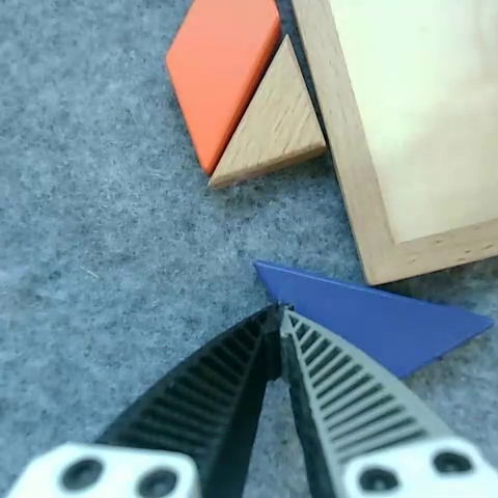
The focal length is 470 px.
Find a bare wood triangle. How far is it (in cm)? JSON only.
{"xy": [274, 131], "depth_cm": 12.7}
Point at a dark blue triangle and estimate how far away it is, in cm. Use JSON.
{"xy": [382, 316], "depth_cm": 12.1}
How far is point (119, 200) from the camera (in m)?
0.137
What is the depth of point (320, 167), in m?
0.134
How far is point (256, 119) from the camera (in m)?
0.128
